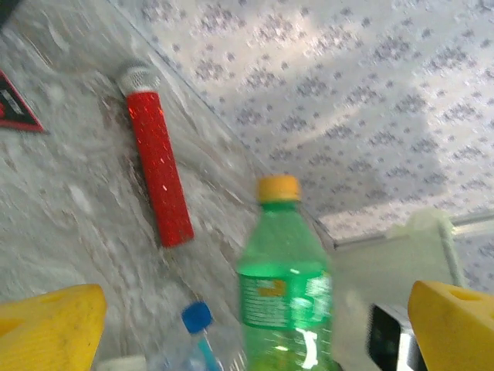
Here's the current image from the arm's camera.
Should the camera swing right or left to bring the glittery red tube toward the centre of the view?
Left

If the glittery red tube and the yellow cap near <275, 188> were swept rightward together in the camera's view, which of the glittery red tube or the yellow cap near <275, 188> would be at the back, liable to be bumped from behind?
The glittery red tube

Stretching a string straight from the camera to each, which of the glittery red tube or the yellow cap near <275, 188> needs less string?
The yellow cap

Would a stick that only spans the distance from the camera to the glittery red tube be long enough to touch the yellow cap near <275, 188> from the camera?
Yes

